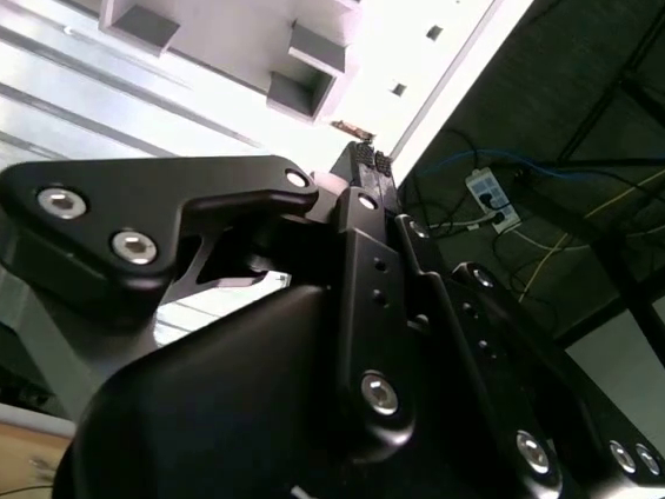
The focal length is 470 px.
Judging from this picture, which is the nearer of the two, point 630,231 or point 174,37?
point 174,37

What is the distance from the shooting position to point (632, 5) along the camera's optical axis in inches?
39.12

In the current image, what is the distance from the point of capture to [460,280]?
13.0 centimetres

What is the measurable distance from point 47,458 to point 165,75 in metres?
0.996

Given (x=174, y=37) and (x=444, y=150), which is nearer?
(x=174, y=37)

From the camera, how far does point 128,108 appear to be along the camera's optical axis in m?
0.318

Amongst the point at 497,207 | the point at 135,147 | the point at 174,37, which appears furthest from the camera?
the point at 497,207

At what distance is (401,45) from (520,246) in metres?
1.273

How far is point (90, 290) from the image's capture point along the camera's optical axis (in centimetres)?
7.0

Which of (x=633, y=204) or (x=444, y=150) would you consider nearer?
(x=444, y=150)

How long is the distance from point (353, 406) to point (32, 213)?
5.6 centimetres

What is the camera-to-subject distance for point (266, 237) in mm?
114

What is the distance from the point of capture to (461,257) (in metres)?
1.478

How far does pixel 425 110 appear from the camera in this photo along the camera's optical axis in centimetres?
31.8

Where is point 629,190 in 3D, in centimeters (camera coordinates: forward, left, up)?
(129.8, -82.2, 16.5)

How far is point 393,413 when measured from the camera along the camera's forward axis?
0.226 ft

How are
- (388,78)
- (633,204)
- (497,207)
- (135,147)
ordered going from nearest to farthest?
(388,78), (135,147), (497,207), (633,204)

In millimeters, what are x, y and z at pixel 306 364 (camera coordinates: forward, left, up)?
(78, 4, -19)

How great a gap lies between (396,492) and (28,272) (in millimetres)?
65

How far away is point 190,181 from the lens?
0.096 metres

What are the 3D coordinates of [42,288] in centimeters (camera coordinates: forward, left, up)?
(7.3, 4.6, -0.6)

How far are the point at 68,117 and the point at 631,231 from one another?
5.009 feet

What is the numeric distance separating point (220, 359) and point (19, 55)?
322mm
